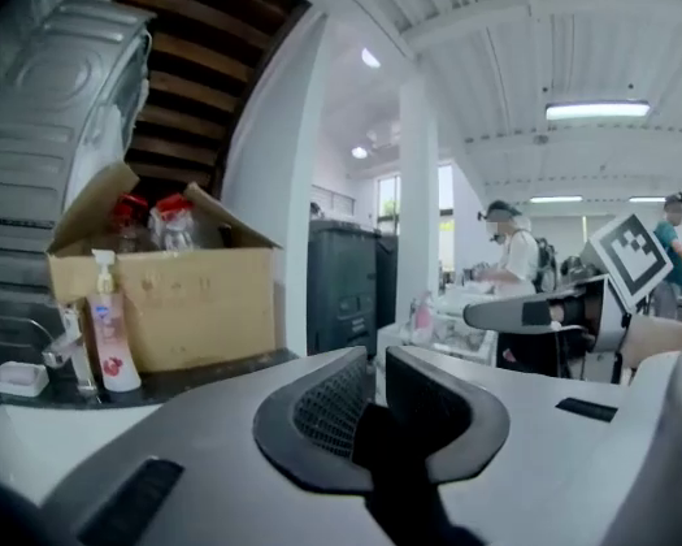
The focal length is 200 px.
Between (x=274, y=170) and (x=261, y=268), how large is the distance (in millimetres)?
655

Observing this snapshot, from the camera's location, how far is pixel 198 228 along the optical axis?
1.928ft

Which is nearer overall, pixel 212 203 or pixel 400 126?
pixel 212 203

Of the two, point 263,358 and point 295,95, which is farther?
point 295,95

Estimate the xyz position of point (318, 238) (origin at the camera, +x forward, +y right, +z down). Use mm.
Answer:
(1057, -121, -184)

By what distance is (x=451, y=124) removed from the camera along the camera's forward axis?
1695 millimetres

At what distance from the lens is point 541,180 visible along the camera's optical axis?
8.036 feet

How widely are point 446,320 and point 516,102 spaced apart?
2.422 m

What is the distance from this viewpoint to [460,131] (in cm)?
191.9

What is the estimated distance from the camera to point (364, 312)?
1.236 meters

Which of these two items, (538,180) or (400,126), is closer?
(400,126)

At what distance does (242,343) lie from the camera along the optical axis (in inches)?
19.18

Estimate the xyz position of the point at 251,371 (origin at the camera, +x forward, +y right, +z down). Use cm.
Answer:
(43.9, -21.4, 23.2)

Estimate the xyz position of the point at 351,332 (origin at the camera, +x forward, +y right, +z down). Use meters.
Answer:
(1.161, 0.057, 0.353)

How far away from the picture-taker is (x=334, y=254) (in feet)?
3.540

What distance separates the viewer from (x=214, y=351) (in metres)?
0.441

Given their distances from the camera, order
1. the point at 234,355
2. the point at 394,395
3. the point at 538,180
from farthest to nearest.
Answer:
the point at 538,180
the point at 234,355
the point at 394,395

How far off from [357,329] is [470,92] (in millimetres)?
2490

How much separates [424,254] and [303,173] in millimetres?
880

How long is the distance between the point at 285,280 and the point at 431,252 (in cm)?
93.8

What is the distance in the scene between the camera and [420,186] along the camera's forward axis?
1192mm

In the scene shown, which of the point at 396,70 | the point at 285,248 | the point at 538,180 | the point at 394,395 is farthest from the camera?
the point at 538,180

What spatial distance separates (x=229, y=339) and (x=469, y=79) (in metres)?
2.555
